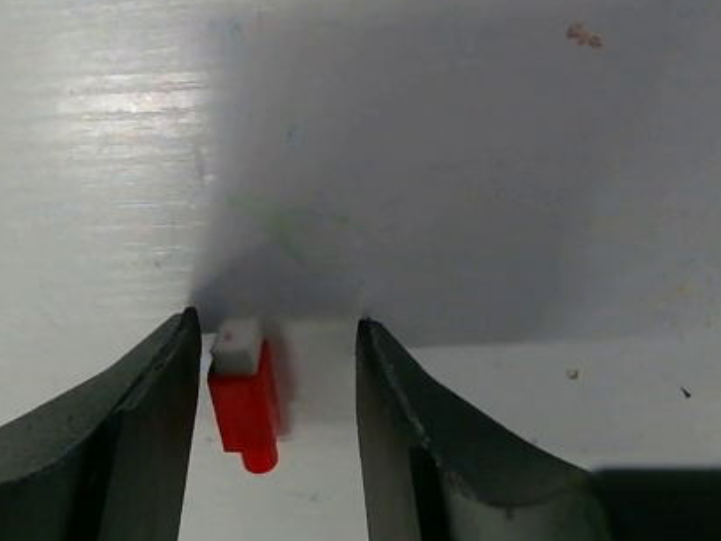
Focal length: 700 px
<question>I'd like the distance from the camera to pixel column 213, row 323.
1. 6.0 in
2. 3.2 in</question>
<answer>1</answer>
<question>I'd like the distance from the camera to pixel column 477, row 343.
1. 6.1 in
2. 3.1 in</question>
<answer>1</answer>
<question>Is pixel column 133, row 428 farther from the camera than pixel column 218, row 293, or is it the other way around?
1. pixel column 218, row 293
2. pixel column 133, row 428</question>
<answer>1</answer>
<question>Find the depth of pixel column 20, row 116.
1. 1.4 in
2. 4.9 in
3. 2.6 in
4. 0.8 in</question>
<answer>2</answer>
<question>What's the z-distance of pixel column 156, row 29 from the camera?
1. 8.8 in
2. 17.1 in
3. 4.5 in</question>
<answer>3</answer>
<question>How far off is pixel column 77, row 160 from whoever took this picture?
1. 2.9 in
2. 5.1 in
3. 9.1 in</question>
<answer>2</answer>
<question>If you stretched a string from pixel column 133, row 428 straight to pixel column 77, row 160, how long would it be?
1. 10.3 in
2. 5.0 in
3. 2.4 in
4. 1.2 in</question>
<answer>3</answer>
